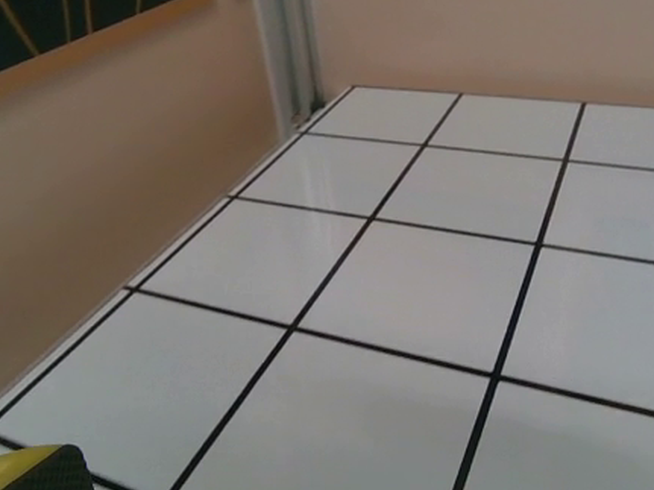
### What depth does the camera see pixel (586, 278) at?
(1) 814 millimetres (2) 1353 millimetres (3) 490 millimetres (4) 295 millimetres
(4) 295 millimetres

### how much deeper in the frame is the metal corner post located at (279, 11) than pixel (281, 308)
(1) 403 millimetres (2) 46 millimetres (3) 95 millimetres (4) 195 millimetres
(4) 195 millimetres

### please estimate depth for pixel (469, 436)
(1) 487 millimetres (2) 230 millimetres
(2) 230 millimetres

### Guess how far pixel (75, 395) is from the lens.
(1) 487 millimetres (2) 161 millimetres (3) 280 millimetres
(3) 280 millimetres

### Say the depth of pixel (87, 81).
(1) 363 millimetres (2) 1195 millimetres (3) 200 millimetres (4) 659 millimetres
(1) 363 millimetres

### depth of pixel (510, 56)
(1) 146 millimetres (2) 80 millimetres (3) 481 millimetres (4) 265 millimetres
(3) 481 millimetres

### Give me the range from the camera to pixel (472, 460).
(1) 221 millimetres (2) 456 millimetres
(1) 221 millimetres

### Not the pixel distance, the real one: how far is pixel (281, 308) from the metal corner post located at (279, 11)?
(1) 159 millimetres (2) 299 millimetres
(2) 299 millimetres

